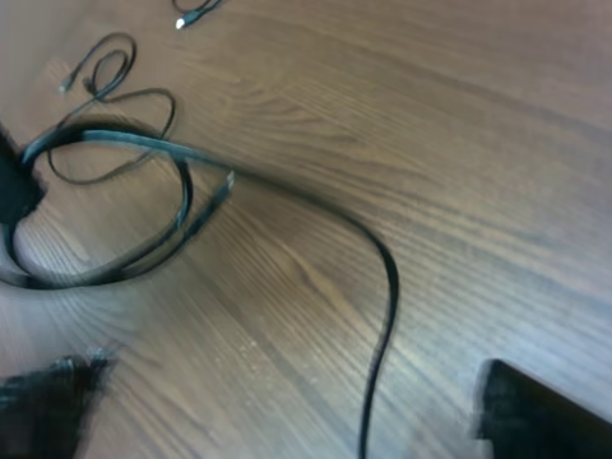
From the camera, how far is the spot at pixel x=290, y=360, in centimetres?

33.8 cm.

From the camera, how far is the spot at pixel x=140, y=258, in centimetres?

45.0 cm.

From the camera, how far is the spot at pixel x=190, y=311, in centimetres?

39.6 cm.

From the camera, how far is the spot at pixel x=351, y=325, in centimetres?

32.7 cm.

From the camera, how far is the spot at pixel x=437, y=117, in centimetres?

36.3 cm.

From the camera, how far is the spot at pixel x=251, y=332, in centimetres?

36.1 cm.

